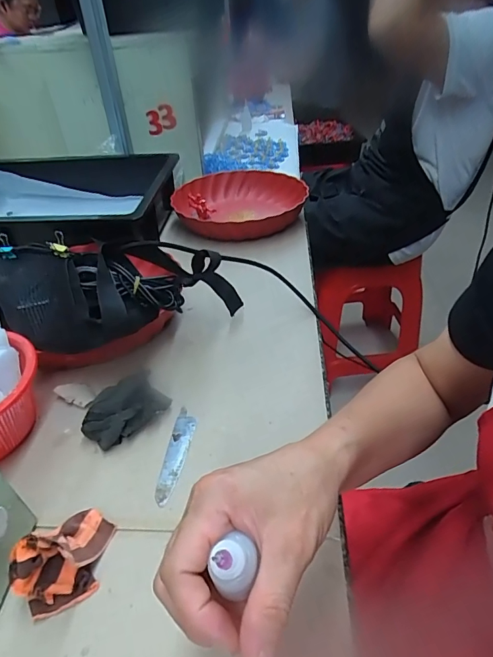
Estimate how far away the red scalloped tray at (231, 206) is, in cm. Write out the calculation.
Edges: (171, 197), (307, 197)
Actual span across the line of sight ≈ 25.6 cm
Apparent span = 307 − 171 = 136 px
Focal length ≈ 420 px
Distance = focal length × actual span ÷ apparent span = 420 × 25.6 ÷ 136 = 79.1 cm
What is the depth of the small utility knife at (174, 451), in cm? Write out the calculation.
Edges: (188, 415), (159, 507)
Actual span across the line of sight ≈ 9.1 cm
Apparent span = √((188 − 159)² + (507 − 415)²) = 96 px
Distance = focal length × actual span ÷ apparent span = 420 × 9.1 ÷ 96 = 39.8 cm
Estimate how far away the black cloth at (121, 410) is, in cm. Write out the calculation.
Edges: (83, 434), (149, 379)
Actual span across the line of sight ≈ 8.6 cm
Apparent span = √((149 − 83)² + (434 − 379)²) = 86 px
Distance = focal length × actual span ÷ apparent span = 420 × 8.6 ÷ 86 = 42.0 cm
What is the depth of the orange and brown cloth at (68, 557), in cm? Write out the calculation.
Edges: (9, 582), (115, 529)
Actual span across the line of sight ≈ 8.7 cm
Apparent span = √((115 − 9)² + (582 − 529)²) = 119 px
Distance = focal length × actual span ÷ apparent span = 420 × 8.7 ÷ 119 = 30.7 cm
